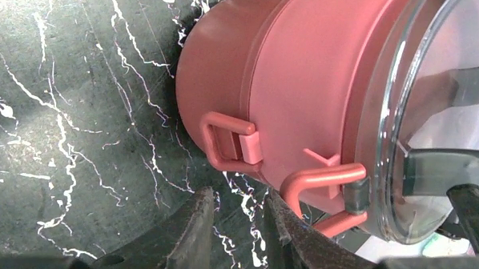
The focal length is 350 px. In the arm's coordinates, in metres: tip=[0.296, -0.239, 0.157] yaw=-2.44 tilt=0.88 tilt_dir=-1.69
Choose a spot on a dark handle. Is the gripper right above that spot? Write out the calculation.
Dark handle: at (440, 168)
Going straight down, the gripper lands at: (109, 130)
Gap right in the image ≈ 0.064 m
Gap up in the image ≈ 0.011 m, ignoring height (the point only appears below the landing spot because of the viewpoint)
Image right, in the arm's axes = (cos(yaw), sin(yaw)) = (cos(-2.44), sin(-2.44)) = (-0.764, -0.645)
Image up, in the arm's axes = (-sin(yaw), cos(yaw)) = (0.645, -0.764)
Move = gap right · image right + gap up · image up = 0.064 · (-0.764, -0.645) + 0.011 · (0.645, -0.764) = (-0.042, -0.050) m
Target = tip + move = (0.296, -0.239) + (-0.042, -0.050) = (0.254, -0.289) m
Length of the move = √((-0.042)² + (-0.050)²) = 0.065 m
Lined up (within 0.02 m)? 0.065 ≥ 0.02, so no
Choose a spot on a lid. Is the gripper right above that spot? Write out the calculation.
Lid: at (449, 34)
Going straight down, the gripper lands at: (109, 130)
Gap right in the image ≈ 0.088 m
Gap up in the image ≈ 0.065 m
Image right, in the arm's axes = (cos(yaw), sin(yaw)) = (cos(-2.44), sin(-2.44)) = (-0.764, -0.645)
Image up, in the arm's axes = (-sin(yaw), cos(yaw)) = (0.645, -0.764)
Move = gap right · image right + gap up · image up = 0.088 · (-0.764, -0.645) + 0.065 · (0.645, -0.764) = (-0.025, -0.106) m
Target = tip + move = (0.296, -0.239) + (-0.025, -0.106) = (0.271, -0.345) m
Length of the move = √((-0.025)² + (-0.106)²) = 0.109 m
Lined up (within 0.02 m)? 0.109 ≥ 0.02, so no
